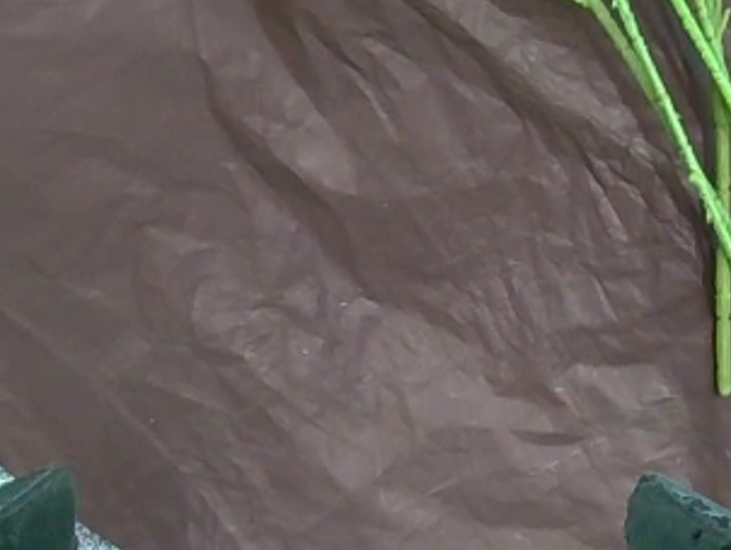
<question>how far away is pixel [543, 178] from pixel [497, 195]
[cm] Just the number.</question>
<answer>2.4</answer>
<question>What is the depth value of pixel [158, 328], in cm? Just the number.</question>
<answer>34.5</answer>
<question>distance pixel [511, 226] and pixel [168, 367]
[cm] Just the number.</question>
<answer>15.5</answer>
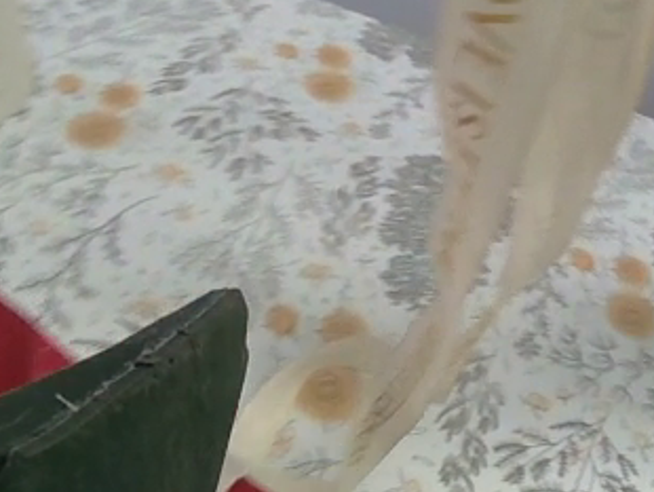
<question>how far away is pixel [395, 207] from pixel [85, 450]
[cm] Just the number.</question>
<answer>51.3</answer>
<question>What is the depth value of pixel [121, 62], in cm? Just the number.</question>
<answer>67.0</answer>
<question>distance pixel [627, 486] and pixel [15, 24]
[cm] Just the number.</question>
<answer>49.3</answer>
